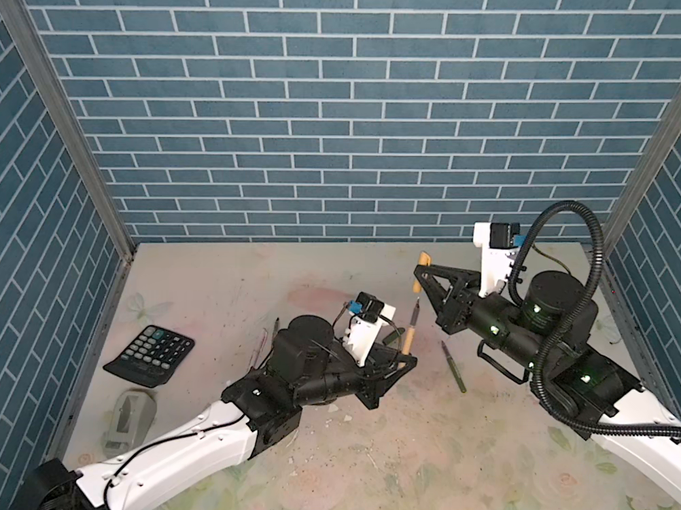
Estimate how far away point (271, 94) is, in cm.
96.2
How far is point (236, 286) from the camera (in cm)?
116.1
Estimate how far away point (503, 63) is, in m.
0.920
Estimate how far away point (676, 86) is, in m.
0.957
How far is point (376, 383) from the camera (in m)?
0.656
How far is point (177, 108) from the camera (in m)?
0.988
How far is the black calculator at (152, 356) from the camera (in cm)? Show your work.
Edge pixels: (129, 379), (176, 332)
True size ≈ 13.1 cm
Apparent size = √((176 - 129)² + (379 - 332)²) = 66 px
Focal length ≈ 500 px
Depth = focal length × true size / apparent size = 500 × 13.1 / 66 = 99.2 cm
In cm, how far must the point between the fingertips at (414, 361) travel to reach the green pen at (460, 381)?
29.6
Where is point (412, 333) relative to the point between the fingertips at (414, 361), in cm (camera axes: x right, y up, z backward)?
-0.6, 4.4, 2.3
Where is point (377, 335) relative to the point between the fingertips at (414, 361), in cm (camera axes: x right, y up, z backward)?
-5.9, 4.5, 7.5
